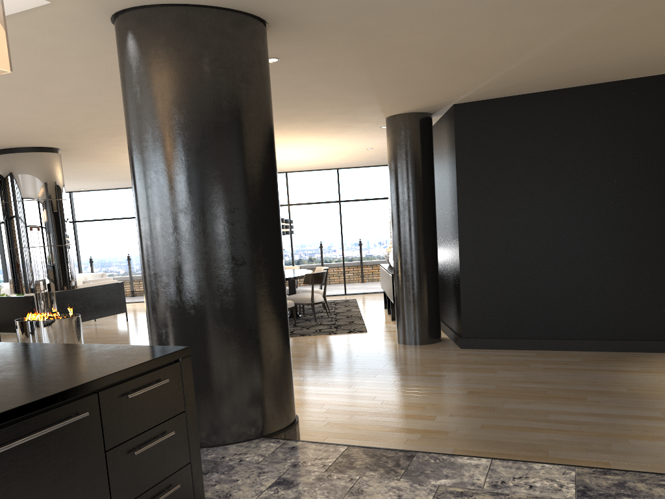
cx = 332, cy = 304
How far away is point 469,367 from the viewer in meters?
5.77

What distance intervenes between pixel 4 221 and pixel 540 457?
7038 mm

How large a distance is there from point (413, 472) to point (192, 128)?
221cm

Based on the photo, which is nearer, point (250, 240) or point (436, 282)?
point (250, 240)

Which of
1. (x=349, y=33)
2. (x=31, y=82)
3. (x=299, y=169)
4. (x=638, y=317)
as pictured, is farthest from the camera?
(x=299, y=169)

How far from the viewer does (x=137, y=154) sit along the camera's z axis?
327cm

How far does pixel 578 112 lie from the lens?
229 inches

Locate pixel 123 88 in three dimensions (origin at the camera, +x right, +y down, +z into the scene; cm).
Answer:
(-119, -123, 327)

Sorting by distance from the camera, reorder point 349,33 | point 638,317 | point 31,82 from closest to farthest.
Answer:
point 349,33, point 31,82, point 638,317

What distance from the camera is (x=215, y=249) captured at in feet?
10.9

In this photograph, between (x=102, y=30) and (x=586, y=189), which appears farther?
(x=586, y=189)

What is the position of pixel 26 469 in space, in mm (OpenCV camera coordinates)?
(-808, 435, 1512)

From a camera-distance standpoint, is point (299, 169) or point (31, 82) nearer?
point (31, 82)

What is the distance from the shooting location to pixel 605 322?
6017 mm

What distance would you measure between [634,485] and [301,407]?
2.74 meters

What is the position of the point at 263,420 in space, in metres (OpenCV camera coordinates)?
(-0.43, 0.72, 3.55)

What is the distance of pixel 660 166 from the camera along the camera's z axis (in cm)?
562

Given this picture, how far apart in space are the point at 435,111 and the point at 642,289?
117 inches

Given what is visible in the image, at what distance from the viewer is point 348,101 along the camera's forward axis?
5825 millimetres

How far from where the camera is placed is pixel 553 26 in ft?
12.8

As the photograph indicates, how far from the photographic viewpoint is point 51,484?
1.58m

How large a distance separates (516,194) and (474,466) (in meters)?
4.00

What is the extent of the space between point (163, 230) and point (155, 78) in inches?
32.9
